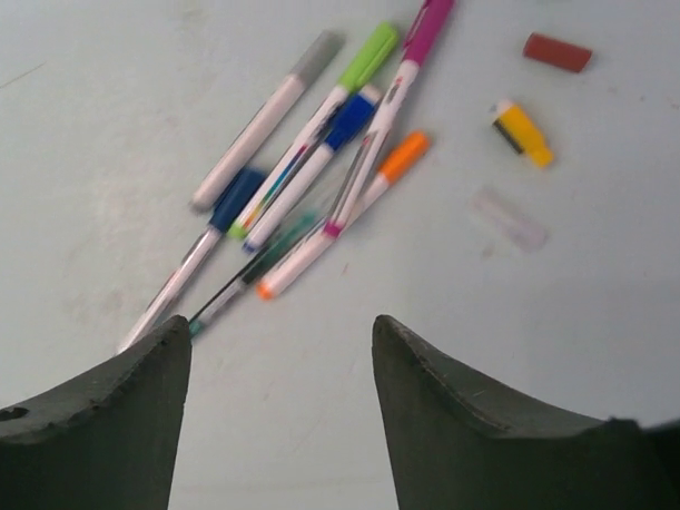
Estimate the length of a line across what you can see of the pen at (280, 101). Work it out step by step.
Real size ≈ 12.2 cm
Edges: (194, 208), (335, 34)
Size in the image = √((335 - 194)² + (208 - 34)²) = 224 px
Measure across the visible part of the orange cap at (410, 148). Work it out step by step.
Real size ≈ 3.0 cm
Edges: (385, 176), (425, 134)
Size in the image = √((425 - 385)² + (176 - 134)²) = 58 px
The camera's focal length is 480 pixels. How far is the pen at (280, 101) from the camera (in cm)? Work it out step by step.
Distance = focal length · real size / size in the image = 480 · 12.2 / 224 = 26.1 cm
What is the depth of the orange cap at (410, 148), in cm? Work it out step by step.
Distance = focal length · real size / size in the image = 480 · 3.0 / 58 = 24.8 cm
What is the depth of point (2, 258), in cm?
29.3
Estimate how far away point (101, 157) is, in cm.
28.3
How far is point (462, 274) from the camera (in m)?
0.261
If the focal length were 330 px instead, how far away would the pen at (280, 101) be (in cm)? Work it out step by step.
Distance = focal length · real size / size in the image = 330 · 12.2 / 224 = 18.0 cm
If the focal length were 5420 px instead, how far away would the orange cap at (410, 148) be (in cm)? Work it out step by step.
Distance = focal length · real size / size in the image = 5420 · 3.0 / 58 = 280.3 cm
